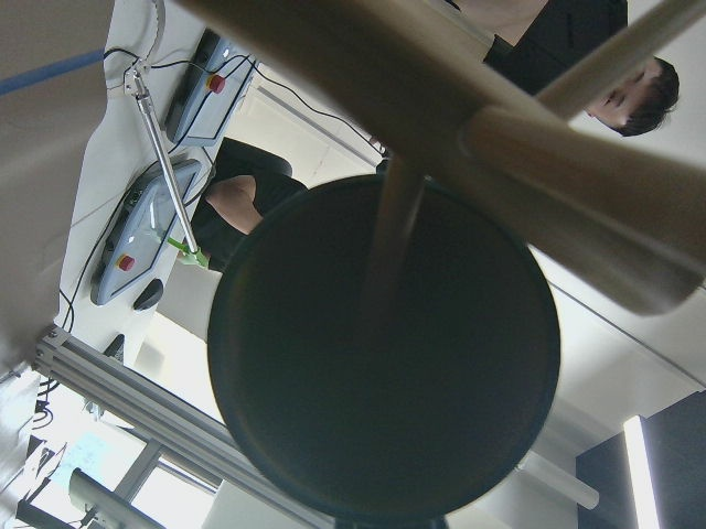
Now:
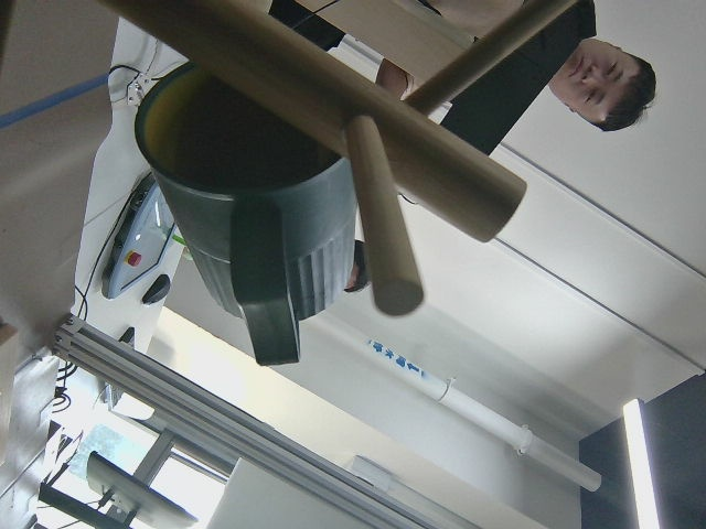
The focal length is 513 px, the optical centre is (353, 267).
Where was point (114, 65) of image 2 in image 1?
[110, 48]
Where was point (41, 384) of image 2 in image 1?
[19, 401]
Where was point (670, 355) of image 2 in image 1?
[671, 371]
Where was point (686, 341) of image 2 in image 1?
[688, 357]
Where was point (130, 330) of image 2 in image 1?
[120, 337]
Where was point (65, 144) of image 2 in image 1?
[50, 131]
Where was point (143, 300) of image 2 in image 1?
[135, 306]
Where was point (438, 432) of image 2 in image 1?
hidden
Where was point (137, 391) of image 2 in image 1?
[126, 413]
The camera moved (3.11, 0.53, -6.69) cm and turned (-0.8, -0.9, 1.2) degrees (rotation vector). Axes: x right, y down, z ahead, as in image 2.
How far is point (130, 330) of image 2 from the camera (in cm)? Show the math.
In image 1: (120, 337)
Lens distortion: small
With the camera's turn undone = (120, 337) rotated by (0.8, 0.9, -1.2) degrees = (131, 334)
Shift in y = 334 − 330 = 4 px, too small to triangulate
Depth by eye ≈ 148.1 cm
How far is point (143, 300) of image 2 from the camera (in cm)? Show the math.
In image 1: (135, 306)
Lens distortion: small
With the camera's turn undone = (135, 306) rotated by (0.8, 0.9, -1.2) degrees = (145, 303)
Shift in y = 303 − 300 = 3 px, too small to triangulate
Depth by eye ≈ 143.9 cm
